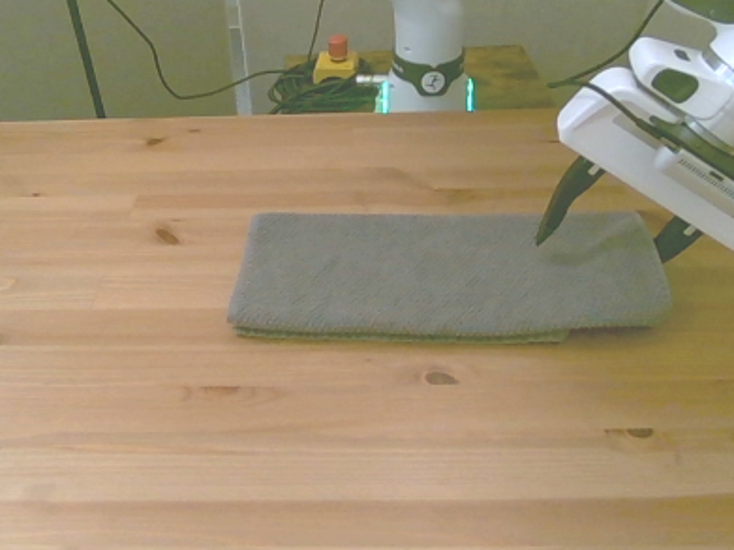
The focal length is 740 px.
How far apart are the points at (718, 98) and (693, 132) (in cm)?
3.8
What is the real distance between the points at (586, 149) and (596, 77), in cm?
6.0
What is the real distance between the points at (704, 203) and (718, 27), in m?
0.147
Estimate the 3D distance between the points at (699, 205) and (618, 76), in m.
0.134
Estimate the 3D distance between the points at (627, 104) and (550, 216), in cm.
12.5
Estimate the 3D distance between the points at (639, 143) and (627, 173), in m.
0.029
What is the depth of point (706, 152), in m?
0.583
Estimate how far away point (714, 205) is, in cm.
61.5
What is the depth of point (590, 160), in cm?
63.0
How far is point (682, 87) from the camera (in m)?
0.563
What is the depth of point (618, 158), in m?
0.616
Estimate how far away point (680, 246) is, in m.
0.647
